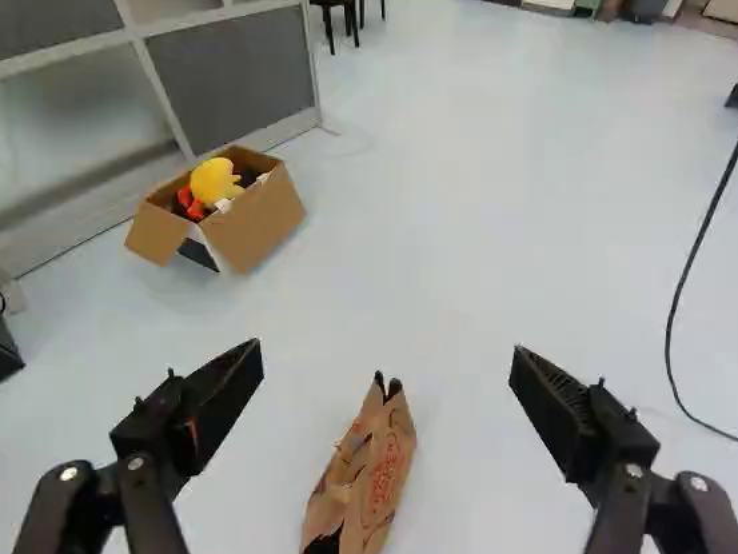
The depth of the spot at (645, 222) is 4.9 ft.
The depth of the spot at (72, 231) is 4.8 ft.
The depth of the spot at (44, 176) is 4.2 ft.
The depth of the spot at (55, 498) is 0.3 ft.
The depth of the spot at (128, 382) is 3.5 ft.
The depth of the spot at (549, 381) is 0.5 ft.
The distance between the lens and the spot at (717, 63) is 10.6 ft.
